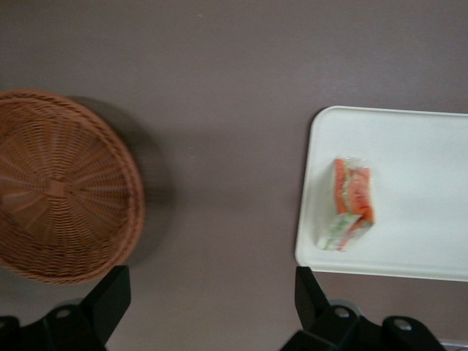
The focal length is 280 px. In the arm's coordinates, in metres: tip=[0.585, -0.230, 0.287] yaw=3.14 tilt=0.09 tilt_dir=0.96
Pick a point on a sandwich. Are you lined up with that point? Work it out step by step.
Sandwich: pixel (350, 205)
Spot straight below the gripper: (235, 170)
Error right in the image ≈ 0.145 m
Error up in the image ≈ -0.026 m
Image right, in the arm's axes = (cos(yaw), sin(yaw)) = (cos(3.14), sin(3.14)) = (-1.000, 0.002)
Image up, in the arm's axes = (-sin(yaw), cos(yaw)) = (-0.002, -1.000)
Move = error right * image right + error up * image up = 0.145 * (-1.000, 0.002) + (-0.026) * (-0.002, -1.000) = (-0.145, 0.026) m
New position = tip + move = (0.585, -0.230) + (-0.145, 0.026) = (0.440, -0.204) m
Length of the move = sqrt((-0.145)^2 + 0.026^2) = 0.147 m
Lined up (within 0.02 m)? 0.147 >= 0.02, so no
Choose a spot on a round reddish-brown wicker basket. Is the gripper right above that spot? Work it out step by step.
Round reddish-brown wicker basket: pixel (59, 183)
Spot straight below the gripper: (235, 170)
Error right in the image ≈ -0.276 m
Error up in the image ≈ -0.017 m
Image right, in the arm's axes = (cos(yaw), sin(yaw)) = (cos(3.14), sin(3.14)) = (-1.000, 0.002)
Image up, in the arm's axes = (-sin(yaw), cos(yaw)) = (-0.002, -1.000)
Move = error right * image right + error up * image up = -0.276 * (-1.000, 0.002) + (-0.017) * (-0.002, -1.000) = (0.276, 0.016) m
New position = tip + move = (0.585, -0.230) + (0.276, 0.016) = (0.861, -0.214) m
Length of the move = sqrt(0.276^2 + 0.016^2) = 0.276 m
Lined up (within 0.02 m)? 0.276 >= 0.02, so no
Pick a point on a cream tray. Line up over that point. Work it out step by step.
Cream tray: pixel (417, 146)
Spot straight below the gripper: (235, 170)
Error right in the image ≈ 0.269 m
Error up in the image ≈ 0.035 m
Image right, in the arm's axes = (cos(yaw), sin(yaw)) = (cos(3.14), sin(3.14)) = (-1.000, 0.002)
Image up, in the arm's axes = (-sin(yaw), cos(yaw)) = (-0.002, -1.000)
Move = error right * image right + error up * image up = 0.269 * (-1.000, 0.002) + 0.035 * (-0.002, -1.000) = (-0.269, -0.034) m
New position = tip + move = (0.585, -0.230) + (-0.269, -0.034) = (0.316, -0.264) m
Length of the move = sqrt((-0.269)^2 + (-0.034)^2) = 0.271 m
Lined up to begin with (within 0.02 m)? 0.271 >= 0.02, so no
